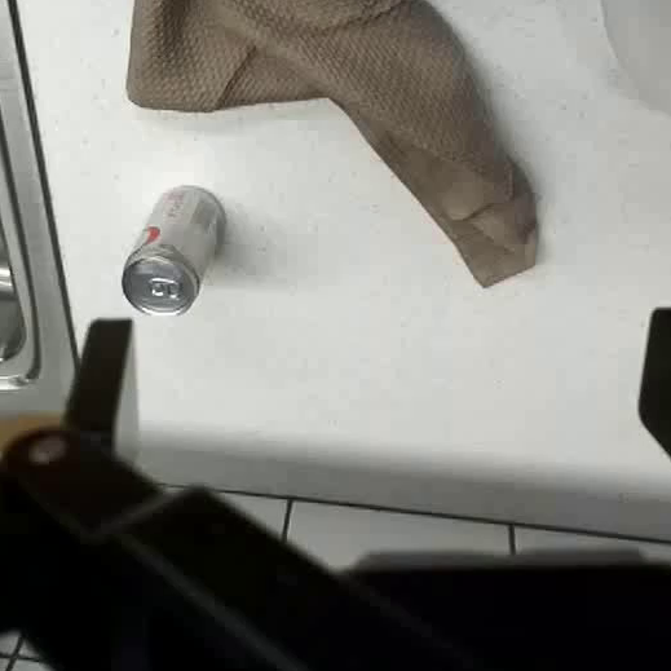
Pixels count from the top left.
the can at pixel 167,265 width across (cm) = 5.5
